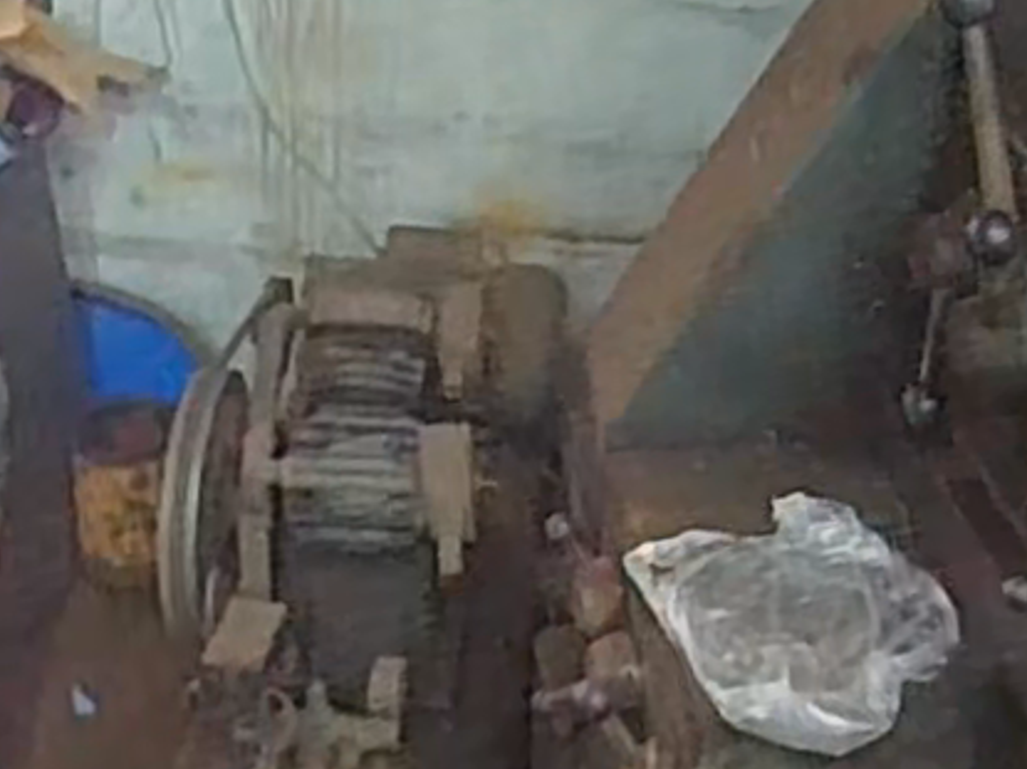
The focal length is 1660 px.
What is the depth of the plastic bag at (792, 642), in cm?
118.3
